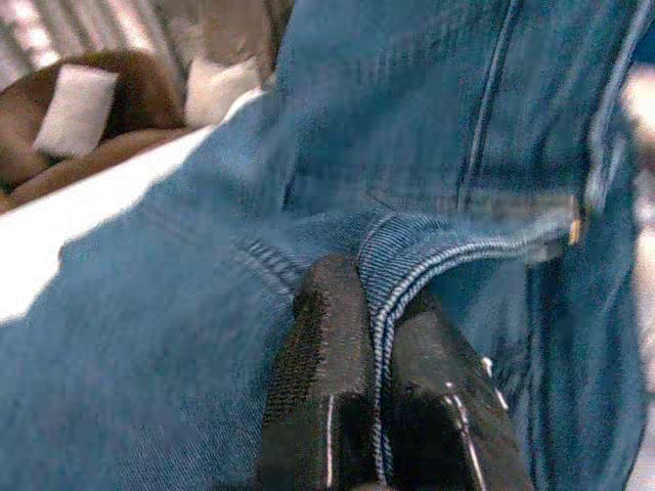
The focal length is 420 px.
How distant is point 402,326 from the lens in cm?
7.1

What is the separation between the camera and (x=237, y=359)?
9.7cm

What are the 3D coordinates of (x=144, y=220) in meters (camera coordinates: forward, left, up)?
(0.167, 0.075, 0.011)

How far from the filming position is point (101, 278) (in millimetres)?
148

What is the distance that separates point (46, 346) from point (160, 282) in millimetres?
41

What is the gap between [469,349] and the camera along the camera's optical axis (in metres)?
0.068

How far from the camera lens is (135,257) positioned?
0.496ft

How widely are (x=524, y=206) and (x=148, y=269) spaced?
11.7 cm

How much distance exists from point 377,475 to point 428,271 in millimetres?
35

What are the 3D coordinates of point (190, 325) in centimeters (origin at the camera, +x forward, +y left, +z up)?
(10.9, 3.7, -2.0)

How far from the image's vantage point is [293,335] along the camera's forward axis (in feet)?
0.223

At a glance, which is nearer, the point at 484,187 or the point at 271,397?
the point at 271,397

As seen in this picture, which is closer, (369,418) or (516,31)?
(369,418)

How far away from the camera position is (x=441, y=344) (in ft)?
0.215

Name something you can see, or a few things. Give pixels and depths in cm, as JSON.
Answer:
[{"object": "jeans", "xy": [429, 123], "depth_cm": 13.2}]

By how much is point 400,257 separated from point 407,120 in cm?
7.1

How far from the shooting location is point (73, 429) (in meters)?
0.101
